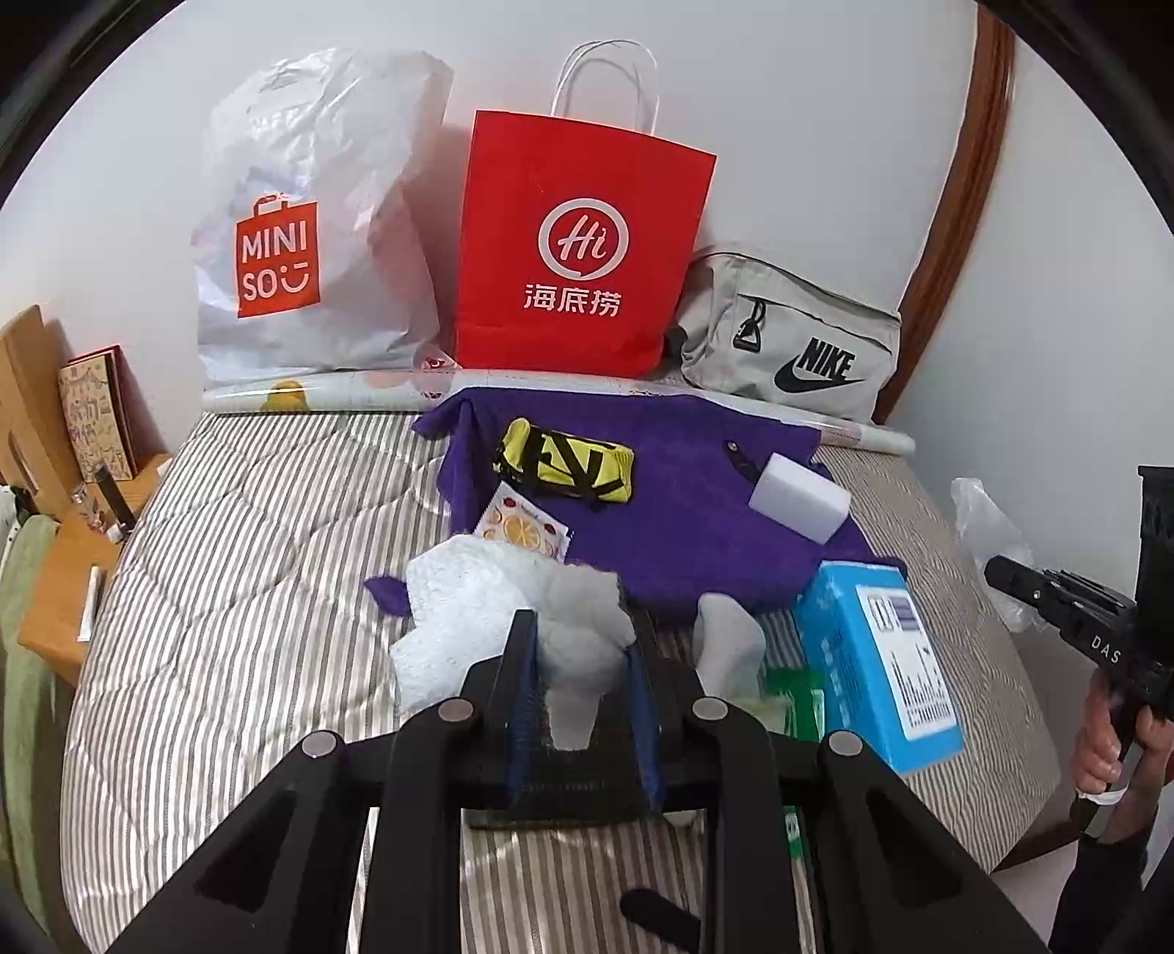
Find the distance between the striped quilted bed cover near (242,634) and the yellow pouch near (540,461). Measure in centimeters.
24.7 centimetres.
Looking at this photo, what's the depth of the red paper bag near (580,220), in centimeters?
35.1 centimetres.
